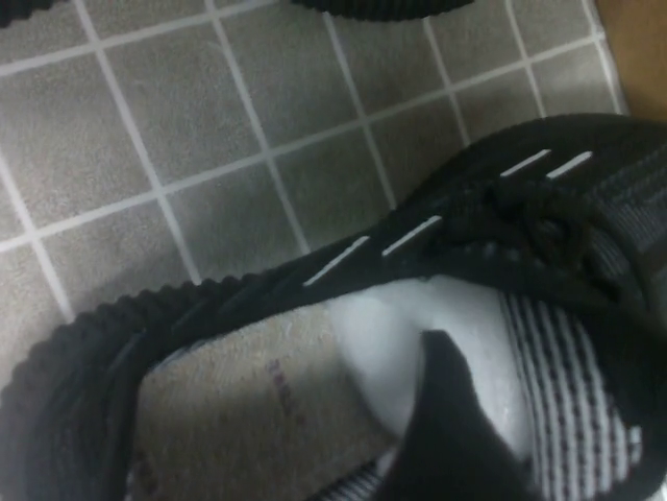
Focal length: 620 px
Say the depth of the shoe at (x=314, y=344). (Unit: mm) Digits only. 201
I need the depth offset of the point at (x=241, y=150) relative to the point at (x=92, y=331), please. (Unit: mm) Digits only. 36
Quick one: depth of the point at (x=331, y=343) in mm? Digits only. 203
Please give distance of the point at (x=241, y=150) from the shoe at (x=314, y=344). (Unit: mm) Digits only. 70
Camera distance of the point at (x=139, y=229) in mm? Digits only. 201
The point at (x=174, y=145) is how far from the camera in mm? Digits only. 206
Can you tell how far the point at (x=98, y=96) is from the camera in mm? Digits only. 197
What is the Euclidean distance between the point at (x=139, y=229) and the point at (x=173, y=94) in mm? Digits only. 45
